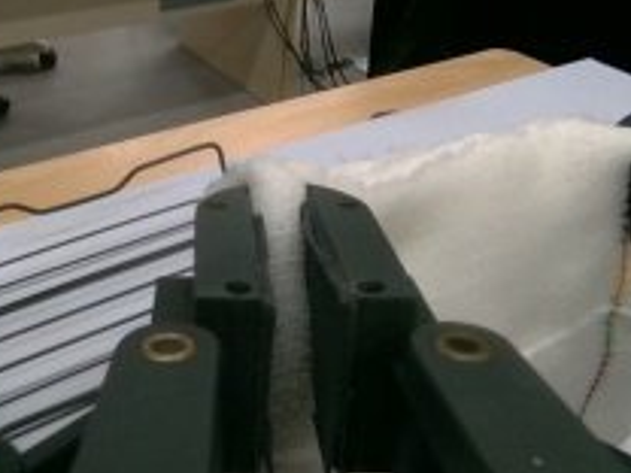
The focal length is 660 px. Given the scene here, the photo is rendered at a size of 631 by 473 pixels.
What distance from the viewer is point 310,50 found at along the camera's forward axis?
6.253 feet

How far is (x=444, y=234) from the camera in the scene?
0.353ft

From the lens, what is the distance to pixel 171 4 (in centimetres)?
151.3

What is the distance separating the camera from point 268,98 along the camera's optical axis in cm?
191.7

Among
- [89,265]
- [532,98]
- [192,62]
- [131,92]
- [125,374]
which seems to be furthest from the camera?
[192,62]

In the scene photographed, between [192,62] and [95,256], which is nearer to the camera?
[95,256]

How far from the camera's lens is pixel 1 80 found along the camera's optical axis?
183.0 cm

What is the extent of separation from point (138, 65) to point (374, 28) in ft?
2.713

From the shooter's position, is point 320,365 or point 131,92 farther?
point 131,92

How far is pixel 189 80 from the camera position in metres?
1.976

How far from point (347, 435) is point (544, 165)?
2.37 inches

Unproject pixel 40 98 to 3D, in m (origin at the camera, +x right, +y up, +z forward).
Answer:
(-0.783, 0.395, 1.769)

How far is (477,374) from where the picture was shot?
66 millimetres

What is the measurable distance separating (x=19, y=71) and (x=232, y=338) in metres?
2.093

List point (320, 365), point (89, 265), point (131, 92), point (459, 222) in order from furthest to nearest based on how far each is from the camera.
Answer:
1. point (131, 92)
2. point (89, 265)
3. point (459, 222)
4. point (320, 365)

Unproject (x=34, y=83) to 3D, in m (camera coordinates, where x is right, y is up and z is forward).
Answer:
(-0.836, 0.458, 1.843)

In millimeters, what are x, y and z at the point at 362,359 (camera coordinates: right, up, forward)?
(5, -14, 77)

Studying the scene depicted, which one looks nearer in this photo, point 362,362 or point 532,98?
point 362,362

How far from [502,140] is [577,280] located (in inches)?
1.20

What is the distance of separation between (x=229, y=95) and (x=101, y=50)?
20.34 inches

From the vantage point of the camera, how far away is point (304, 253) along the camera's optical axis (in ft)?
0.306

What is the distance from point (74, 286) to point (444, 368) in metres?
0.329

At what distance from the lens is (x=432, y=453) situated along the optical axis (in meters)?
0.070
